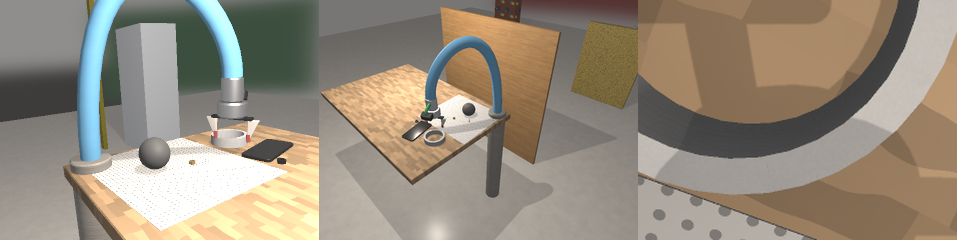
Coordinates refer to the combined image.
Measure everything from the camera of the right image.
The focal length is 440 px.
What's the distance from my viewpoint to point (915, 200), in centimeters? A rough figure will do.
12cm, roughly.
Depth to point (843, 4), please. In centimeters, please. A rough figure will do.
That's 11cm.
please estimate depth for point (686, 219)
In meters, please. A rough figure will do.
Around 0.13m.
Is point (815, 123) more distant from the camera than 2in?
yes
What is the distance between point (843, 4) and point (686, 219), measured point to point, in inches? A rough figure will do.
My estimate is 3in.
